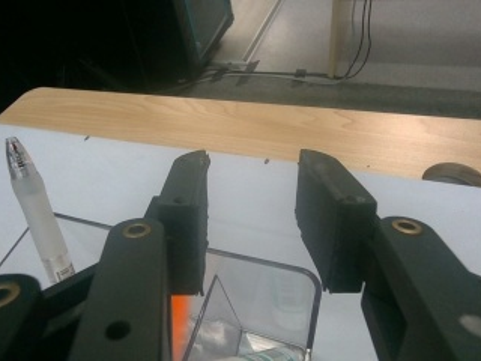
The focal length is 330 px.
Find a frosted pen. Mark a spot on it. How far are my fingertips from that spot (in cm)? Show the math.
Where the fingertips would meet: pixel (255, 199), depth ≈ 11.2 cm
Frosted pen: pixel (36, 211), depth ≈ 13.9 cm
Ahead = object depth - fingertip depth = 13.9 - 11.2 = 2.7 cm
Right of the fingertips ≈ -9.1 cm
Down from the fingertips ≈ 0.7 cm
Total distance = sqrt(ahead^2 + right^2 + down^2) = sqrt(2.7^2 + (-9.1)^2 + 0.7^2) = 9.5 cm
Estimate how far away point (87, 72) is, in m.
1.375
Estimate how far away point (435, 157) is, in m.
0.286
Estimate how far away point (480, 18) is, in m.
1.616
